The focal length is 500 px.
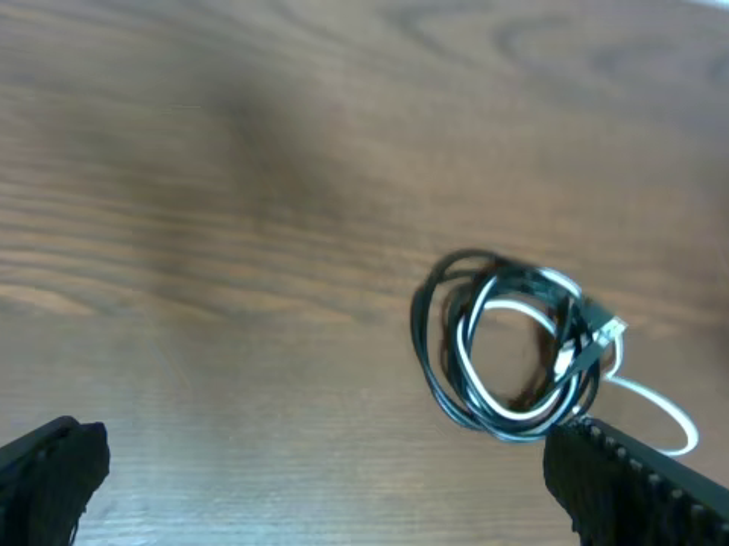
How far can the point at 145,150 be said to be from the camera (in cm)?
31.4

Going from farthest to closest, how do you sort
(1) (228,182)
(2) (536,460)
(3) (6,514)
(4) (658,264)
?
(4) (658,264) → (2) (536,460) → (1) (228,182) → (3) (6,514)

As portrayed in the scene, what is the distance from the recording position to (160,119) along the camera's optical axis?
322 mm

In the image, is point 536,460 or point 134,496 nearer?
point 134,496

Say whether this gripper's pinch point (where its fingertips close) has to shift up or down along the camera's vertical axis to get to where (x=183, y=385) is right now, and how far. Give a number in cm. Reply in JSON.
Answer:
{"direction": "down", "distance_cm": 3.4}

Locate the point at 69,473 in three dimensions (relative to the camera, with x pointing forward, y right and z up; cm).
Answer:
(7.8, -4.9, -3.3)

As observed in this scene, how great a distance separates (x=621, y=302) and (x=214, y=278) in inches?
12.63

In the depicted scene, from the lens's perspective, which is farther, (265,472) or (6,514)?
(265,472)

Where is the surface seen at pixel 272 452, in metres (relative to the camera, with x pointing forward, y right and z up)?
(0.297, -0.057, -0.110)

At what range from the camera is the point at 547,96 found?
439 mm

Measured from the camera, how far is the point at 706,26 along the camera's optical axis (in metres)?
0.536

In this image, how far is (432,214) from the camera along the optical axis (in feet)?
1.225

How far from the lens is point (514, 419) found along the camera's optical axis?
0.339 meters

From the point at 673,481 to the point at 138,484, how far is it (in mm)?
277

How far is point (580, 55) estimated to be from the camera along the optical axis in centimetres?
46.6

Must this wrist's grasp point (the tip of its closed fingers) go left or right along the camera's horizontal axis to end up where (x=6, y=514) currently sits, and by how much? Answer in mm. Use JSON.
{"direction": "left", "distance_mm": 41}

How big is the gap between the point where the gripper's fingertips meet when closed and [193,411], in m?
0.220

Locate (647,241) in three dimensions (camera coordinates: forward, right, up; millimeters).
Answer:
(437, 241, 27)

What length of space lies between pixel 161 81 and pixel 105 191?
0.089m

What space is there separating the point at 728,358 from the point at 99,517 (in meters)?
0.490

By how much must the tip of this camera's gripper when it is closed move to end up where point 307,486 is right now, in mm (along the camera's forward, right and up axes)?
(204, -28, -97)

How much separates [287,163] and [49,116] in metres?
0.155

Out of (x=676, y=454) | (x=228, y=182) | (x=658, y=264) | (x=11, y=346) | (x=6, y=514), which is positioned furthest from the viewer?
(x=658, y=264)

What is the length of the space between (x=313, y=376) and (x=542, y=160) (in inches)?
10.37

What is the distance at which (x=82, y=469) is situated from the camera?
0.270ft

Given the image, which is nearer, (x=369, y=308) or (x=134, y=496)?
(x=134, y=496)

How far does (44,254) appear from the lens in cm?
28.0
